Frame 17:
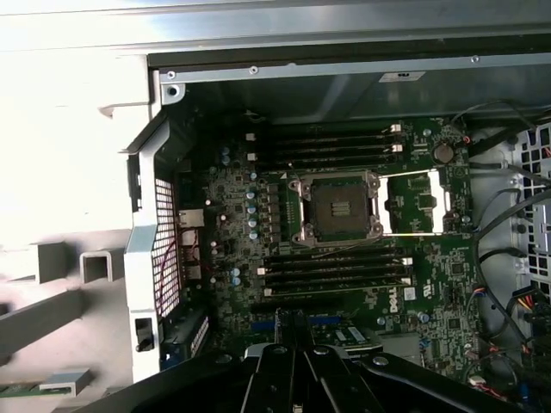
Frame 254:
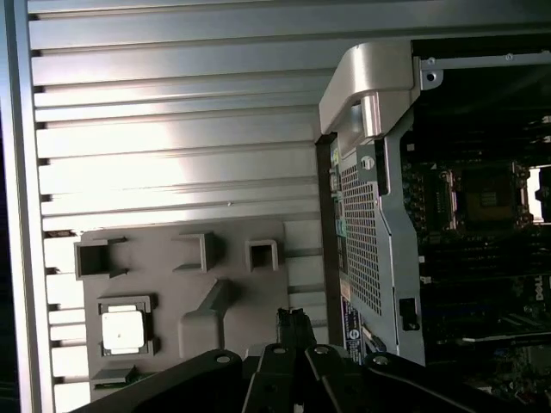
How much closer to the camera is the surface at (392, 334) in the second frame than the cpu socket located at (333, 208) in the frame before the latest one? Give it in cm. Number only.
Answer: 14.3
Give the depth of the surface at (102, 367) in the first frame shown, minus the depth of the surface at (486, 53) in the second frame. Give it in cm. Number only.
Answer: 15.3
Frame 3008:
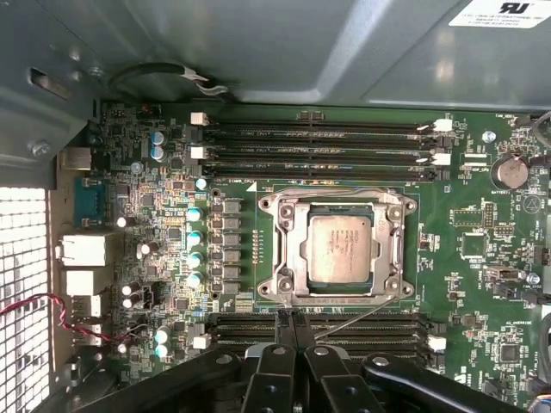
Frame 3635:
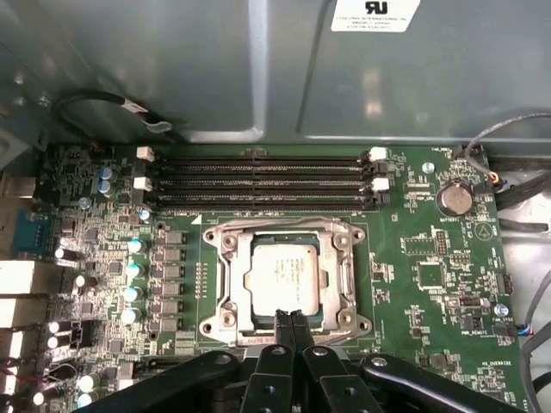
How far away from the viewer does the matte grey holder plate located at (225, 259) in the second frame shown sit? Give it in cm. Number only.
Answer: 36.9
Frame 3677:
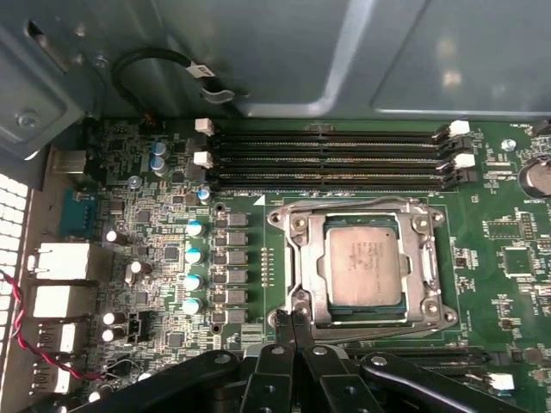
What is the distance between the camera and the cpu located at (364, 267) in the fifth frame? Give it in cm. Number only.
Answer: 18.5
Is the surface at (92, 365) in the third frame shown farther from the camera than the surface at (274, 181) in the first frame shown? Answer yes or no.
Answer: No
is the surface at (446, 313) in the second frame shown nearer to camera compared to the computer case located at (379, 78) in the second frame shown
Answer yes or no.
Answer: No
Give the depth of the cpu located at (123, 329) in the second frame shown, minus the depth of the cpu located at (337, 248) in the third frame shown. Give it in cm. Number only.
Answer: 13.2
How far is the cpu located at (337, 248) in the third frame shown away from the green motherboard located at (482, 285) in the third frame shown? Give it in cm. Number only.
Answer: 10.6
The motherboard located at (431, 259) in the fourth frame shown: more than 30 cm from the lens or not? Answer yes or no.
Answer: No
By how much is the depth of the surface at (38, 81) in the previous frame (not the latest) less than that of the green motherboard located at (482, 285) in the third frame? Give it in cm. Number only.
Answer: 6.5
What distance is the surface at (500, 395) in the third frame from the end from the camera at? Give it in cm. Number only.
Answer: 23.2
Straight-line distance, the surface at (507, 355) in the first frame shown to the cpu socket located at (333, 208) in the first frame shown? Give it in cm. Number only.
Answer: 23.9
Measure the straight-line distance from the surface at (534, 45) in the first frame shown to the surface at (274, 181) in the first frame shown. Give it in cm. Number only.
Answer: 22.8
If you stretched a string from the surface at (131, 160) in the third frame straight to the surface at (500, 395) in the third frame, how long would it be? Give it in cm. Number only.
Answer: 29.5
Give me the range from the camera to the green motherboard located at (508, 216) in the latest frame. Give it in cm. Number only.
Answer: 20.3
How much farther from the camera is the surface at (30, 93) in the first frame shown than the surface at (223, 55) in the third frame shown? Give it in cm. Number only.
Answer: 21.2
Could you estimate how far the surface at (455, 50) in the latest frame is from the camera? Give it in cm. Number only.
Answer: 15.7
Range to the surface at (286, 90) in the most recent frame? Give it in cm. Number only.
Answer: 19.4
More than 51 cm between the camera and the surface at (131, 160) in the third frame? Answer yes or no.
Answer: No
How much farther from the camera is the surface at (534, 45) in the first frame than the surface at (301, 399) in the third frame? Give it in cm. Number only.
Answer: 10.1
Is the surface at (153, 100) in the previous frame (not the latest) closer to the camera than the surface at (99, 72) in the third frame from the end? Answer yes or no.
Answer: No
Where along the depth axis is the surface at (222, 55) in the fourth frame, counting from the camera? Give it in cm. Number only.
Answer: 15.7
